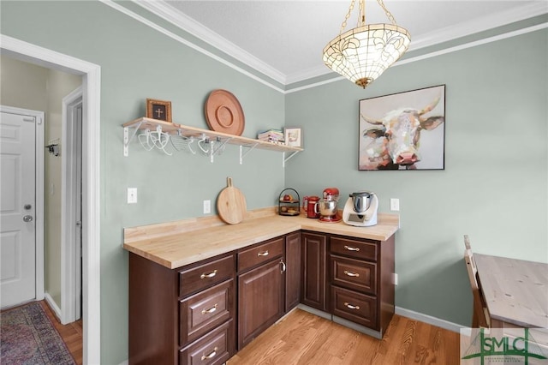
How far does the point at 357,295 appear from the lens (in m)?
2.05

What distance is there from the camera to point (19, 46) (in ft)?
4.11

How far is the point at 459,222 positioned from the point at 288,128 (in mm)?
2016

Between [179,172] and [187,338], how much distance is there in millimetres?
1173

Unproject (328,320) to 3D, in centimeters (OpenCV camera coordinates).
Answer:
(51, 129, 224)

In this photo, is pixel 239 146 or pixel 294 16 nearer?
pixel 294 16

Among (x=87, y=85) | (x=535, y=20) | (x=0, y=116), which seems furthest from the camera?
(x=0, y=116)

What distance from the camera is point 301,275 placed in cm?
236

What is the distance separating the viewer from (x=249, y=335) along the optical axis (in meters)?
1.79

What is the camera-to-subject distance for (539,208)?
5.81 ft

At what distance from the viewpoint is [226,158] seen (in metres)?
2.35

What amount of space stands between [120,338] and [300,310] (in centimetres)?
156

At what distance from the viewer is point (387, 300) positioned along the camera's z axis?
2.11 meters

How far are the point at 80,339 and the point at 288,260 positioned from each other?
1822 millimetres

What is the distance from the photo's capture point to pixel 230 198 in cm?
235

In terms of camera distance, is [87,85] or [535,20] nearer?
[87,85]

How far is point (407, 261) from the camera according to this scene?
229 centimetres

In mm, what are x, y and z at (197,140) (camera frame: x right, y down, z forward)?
(-666, -368, 2086)

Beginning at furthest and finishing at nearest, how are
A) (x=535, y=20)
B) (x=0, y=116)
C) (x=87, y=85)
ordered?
(x=0, y=116), (x=535, y=20), (x=87, y=85)

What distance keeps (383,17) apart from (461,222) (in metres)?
1.81

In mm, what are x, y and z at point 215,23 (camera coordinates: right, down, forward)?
(-489, -1325, 2004)

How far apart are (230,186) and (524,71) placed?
2549 mm

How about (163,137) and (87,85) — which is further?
(163,137)
